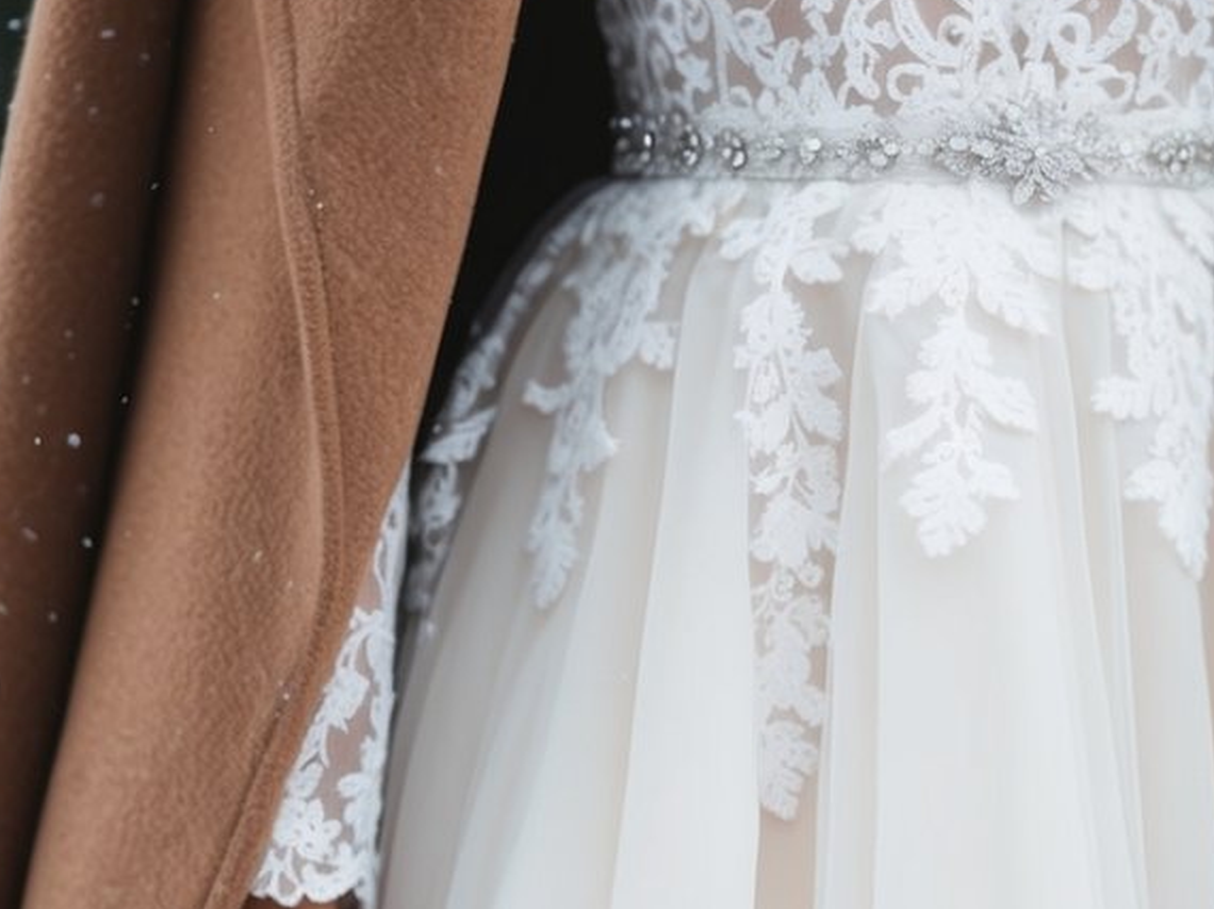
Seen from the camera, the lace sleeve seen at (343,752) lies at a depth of 1165 millimeters.
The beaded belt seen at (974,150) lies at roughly 1165 millimeters from the camera.
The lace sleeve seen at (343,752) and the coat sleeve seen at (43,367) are 183 millimeters apart.
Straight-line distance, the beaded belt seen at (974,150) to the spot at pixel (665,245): 113 millimeters.
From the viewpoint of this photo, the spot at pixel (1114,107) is 1182 millimeters away.
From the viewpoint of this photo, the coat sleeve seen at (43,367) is 1220 millimeters away.
